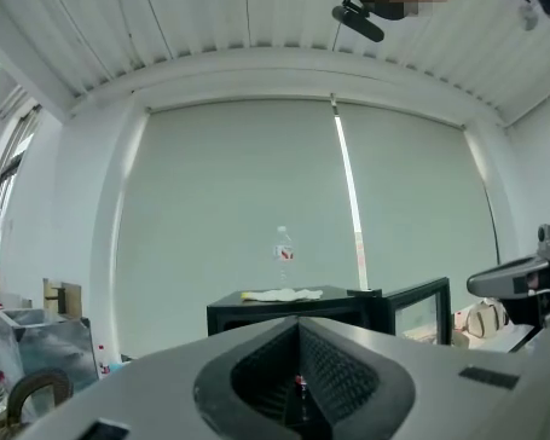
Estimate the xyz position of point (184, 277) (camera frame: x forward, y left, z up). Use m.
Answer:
(1.130, 0.607, -0.376)

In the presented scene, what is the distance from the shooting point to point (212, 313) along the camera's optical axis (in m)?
0.363

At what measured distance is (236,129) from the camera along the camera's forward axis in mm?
1436

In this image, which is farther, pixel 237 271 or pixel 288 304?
pixel 237 271

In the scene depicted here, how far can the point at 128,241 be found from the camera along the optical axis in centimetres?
121.0

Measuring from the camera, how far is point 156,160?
140.1 centimetres

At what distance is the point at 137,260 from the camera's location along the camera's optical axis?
1170 mm

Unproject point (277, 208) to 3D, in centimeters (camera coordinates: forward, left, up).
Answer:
(122.9, -1.5, 7.8)

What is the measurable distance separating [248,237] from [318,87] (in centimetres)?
145.9

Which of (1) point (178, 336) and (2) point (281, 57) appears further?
(2) point (281, 57)

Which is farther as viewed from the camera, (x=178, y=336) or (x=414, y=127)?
(x=414, y=127)

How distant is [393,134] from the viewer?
1.379 meters

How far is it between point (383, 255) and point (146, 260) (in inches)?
65.99

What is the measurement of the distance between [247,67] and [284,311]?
1861mm

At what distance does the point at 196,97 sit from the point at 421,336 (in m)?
2.262

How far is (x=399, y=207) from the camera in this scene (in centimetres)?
120.0

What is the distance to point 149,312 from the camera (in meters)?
1.070
